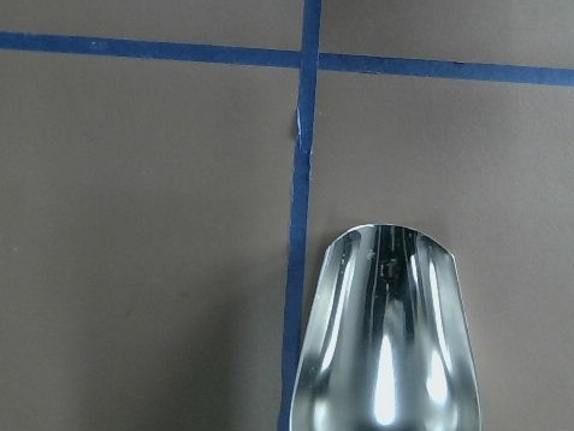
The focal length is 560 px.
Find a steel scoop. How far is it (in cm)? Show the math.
Position in the image: (398, 342)
Opposite edges: (303, 340), (468, 340)
Size in the image = 468 - 303 = 165 px
True size ~ 9.1 cm
Distance from the camera = focal length * true size / size in the image = 560 * 9.1 / 165 = 30.9 cm
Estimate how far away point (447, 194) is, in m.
0.33
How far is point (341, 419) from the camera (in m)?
0.29
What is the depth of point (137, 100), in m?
0.32
